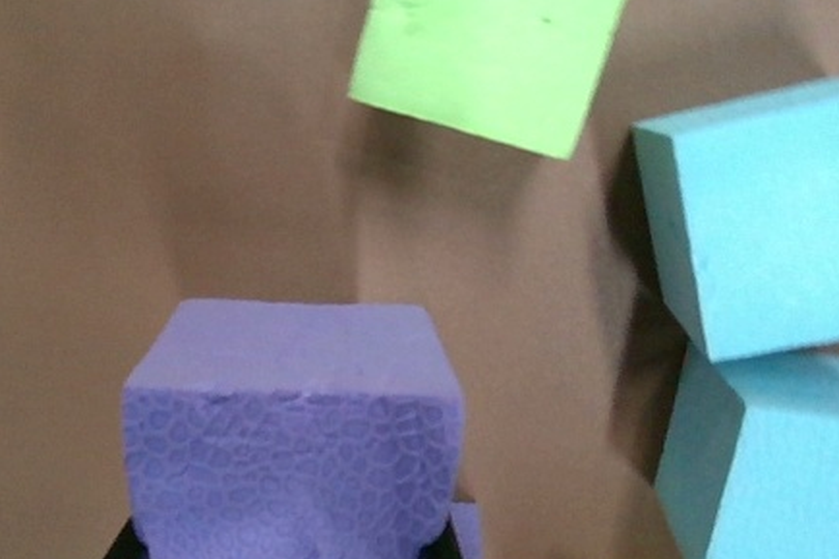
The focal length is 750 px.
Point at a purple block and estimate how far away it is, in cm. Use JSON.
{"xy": [292, 432], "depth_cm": 12.6}
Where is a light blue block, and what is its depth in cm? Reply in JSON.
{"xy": [805, 476], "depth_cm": 19.8}
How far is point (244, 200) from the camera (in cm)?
26.9
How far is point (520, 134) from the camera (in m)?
0.193
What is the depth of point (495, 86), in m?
0.191
